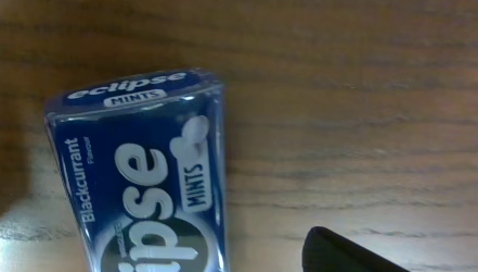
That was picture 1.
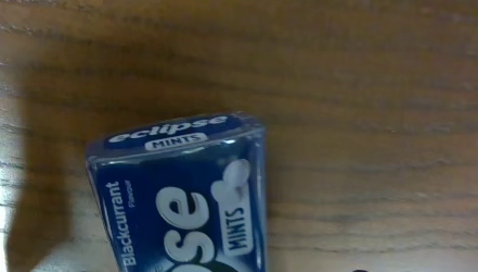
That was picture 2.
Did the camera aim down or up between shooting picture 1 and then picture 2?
up
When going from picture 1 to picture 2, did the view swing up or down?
up
